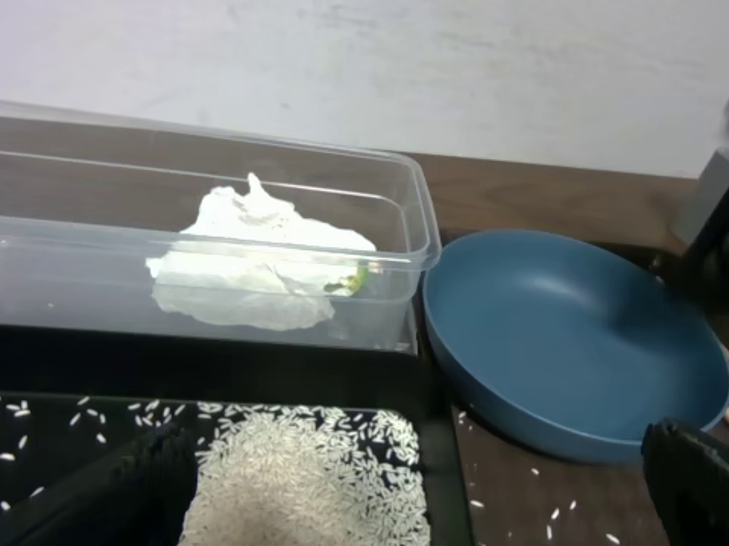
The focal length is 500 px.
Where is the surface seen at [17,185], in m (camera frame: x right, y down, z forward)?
(-0.232, -0.059, 0.356)

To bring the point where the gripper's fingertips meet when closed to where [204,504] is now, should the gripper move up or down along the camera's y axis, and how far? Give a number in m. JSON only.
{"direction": "down", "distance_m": 0.073}

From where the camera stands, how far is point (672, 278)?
29.1 cm

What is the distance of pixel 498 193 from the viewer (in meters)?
0.555

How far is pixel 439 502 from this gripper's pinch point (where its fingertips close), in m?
0.169

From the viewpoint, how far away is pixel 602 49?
0.563m

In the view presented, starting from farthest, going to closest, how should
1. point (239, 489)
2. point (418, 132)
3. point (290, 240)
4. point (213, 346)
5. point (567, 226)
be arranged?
point (418, 132) → point (567, 226) → point (290, 240) → point (213, 346) → point (239, 489)

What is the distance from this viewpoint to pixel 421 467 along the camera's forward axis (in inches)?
10.34

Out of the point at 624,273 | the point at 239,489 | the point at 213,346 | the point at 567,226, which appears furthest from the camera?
the point at 567,226

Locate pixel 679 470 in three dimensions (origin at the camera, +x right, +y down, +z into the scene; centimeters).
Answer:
(5.2, 3.3, 7.6)

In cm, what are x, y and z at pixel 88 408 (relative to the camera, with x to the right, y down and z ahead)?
(-14.3, 7.1, 27.3)

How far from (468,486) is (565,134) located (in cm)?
51.3

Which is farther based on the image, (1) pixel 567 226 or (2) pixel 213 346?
(1) pixel 567 226

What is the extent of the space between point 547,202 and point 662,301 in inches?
9.23

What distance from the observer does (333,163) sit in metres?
0.345

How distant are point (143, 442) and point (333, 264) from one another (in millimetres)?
165

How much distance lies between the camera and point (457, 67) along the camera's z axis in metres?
0.560

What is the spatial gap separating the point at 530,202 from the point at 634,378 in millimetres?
269

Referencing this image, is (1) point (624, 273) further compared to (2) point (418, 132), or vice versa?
(2) point (418, 132)

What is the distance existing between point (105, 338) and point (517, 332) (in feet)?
0.852

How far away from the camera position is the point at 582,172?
25.28 inches

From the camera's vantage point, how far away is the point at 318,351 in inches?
10.68

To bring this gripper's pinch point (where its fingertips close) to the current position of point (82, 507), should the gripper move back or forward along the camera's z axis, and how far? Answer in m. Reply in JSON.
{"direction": "back", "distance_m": 0.023}

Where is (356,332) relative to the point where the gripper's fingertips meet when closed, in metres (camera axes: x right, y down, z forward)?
(-0.013, -0.001, 0.182)

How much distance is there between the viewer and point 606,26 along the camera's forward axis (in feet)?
1.798

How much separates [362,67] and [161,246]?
0.392 meters

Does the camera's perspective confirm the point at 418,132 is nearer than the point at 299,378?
No
